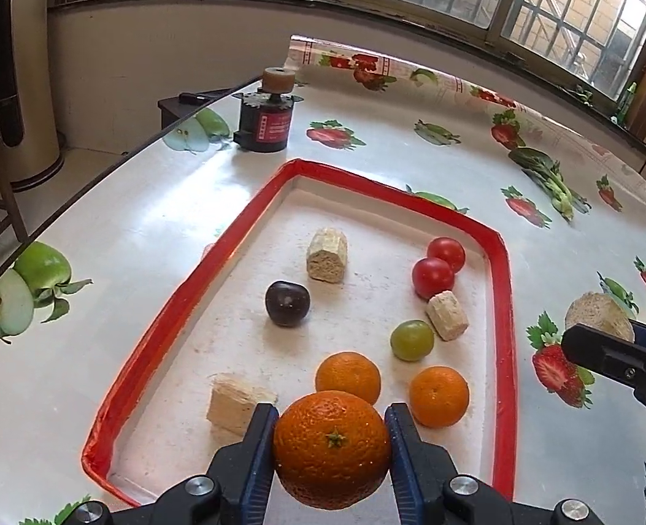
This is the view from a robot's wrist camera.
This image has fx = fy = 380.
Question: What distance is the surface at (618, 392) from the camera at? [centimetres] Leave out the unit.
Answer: 25.0

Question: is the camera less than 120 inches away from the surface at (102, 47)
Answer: Yes

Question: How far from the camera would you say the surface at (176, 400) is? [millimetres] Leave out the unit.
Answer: 183

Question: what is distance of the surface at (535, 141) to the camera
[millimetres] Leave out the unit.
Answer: 621

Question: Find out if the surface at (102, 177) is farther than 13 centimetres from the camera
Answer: Yes

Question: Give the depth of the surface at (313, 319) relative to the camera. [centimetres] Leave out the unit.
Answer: 24.2

